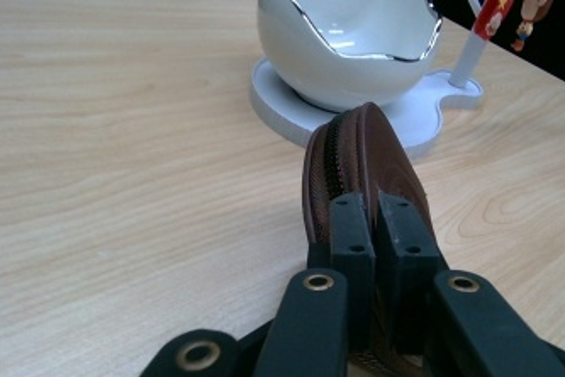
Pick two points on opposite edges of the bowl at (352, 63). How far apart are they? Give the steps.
Real span ≈ 11.9 cm
Opposite edges: (265, 56), (433, 56)
Span in pixels = 433 - 265 = 168 px
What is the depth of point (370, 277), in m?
0.08
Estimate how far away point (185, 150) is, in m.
0.24
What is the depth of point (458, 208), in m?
0.26
